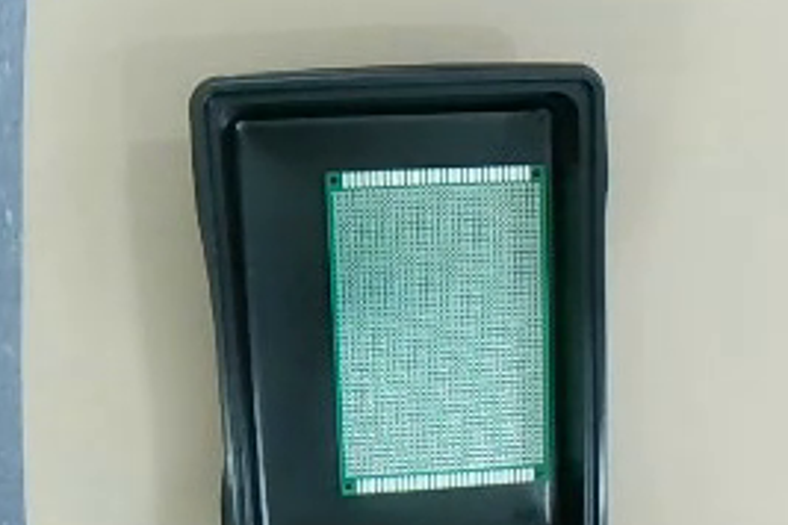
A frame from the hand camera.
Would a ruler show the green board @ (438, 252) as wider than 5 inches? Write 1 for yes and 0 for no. 0
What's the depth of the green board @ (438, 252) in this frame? I'd say 38.1 centimeters.
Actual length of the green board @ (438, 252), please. Estimated 12.0 centimeters.
